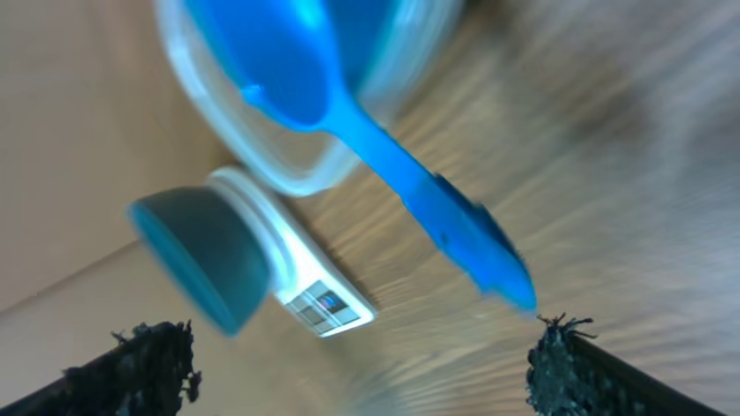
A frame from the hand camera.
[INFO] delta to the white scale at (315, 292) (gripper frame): Left 5.5 cm, down 17.2 cm and forward 24.4 cm.
